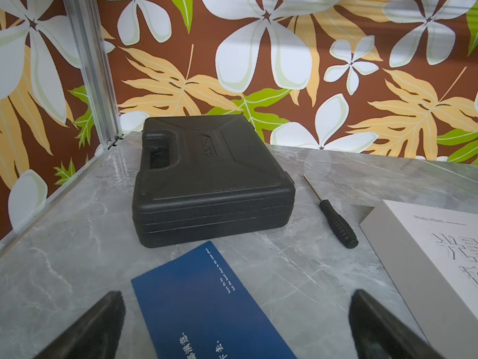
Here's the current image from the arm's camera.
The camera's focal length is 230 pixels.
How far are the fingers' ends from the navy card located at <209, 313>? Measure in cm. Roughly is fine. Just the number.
14
